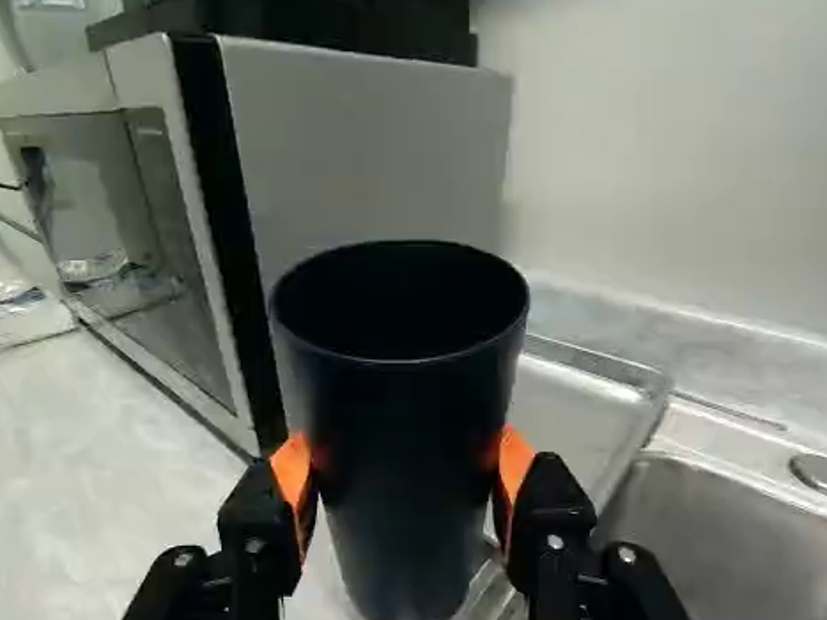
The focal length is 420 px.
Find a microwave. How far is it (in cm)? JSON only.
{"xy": [190, 167], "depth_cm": 24.0}
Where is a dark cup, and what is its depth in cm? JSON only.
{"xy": [402, 332], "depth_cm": 17.7}
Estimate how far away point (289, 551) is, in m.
0.13
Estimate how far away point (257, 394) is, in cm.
31.8
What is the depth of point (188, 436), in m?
0.42
